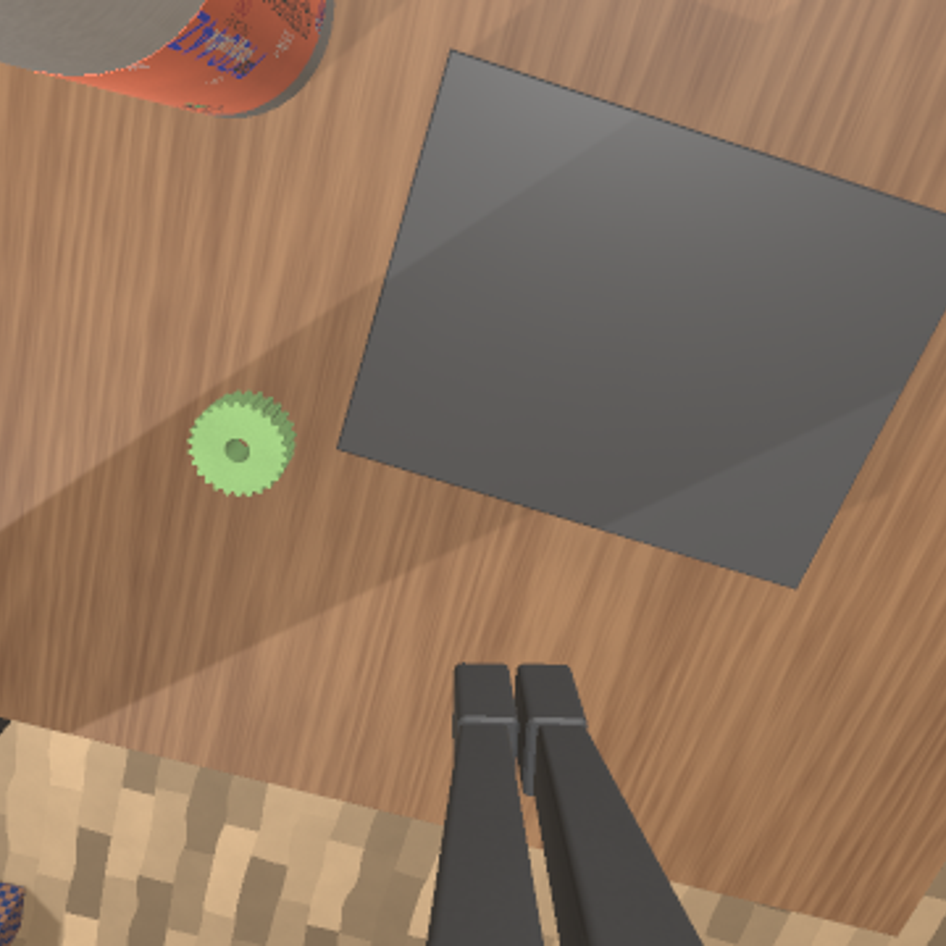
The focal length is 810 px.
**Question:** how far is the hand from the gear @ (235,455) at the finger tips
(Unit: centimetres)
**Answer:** 16.0 cm

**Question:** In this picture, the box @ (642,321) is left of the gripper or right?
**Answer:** right

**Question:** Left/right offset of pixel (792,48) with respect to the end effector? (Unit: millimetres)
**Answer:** 88 mm to the right

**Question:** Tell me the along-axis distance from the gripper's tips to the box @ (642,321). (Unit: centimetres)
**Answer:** 11.3 cm

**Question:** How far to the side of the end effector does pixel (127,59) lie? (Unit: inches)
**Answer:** 2.5 in to the left

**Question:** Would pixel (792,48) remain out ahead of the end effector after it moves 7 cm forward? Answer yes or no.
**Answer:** yes

